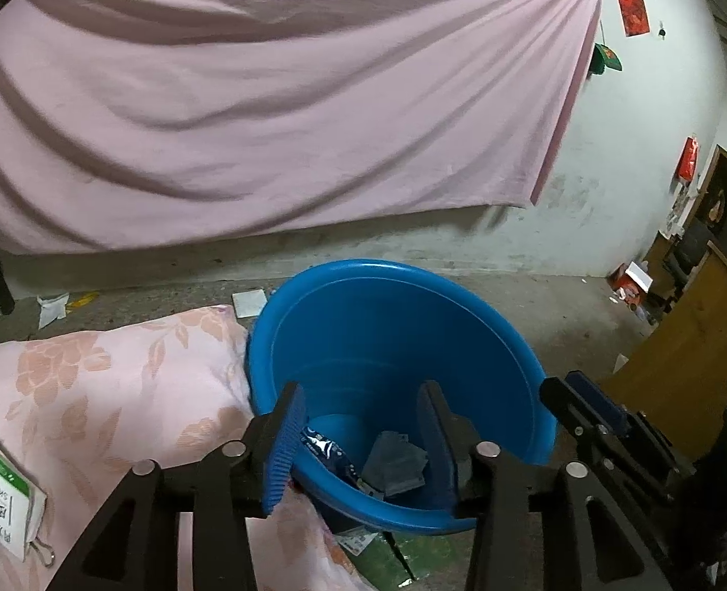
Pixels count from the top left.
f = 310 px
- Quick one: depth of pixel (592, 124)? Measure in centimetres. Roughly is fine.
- about 89 cm
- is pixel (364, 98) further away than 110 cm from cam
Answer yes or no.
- no
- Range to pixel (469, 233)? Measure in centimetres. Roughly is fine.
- about 111 cm
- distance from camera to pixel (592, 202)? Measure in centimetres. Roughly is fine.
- about 123 cm
